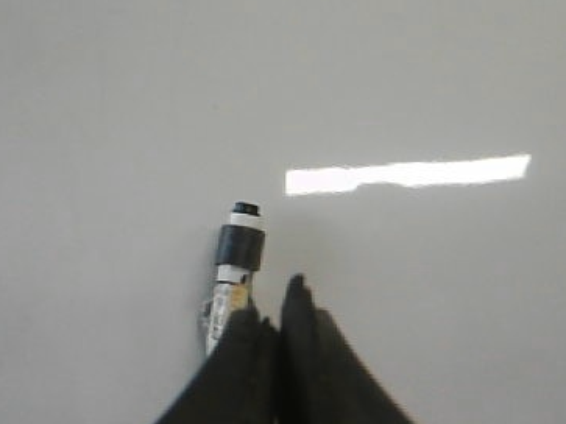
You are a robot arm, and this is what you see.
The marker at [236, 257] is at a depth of 39.6 cm.
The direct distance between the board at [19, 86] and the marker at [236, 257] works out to 15.4 cm.
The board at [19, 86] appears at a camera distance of 41.9 cm.
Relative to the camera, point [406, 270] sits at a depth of 42.7 cm.
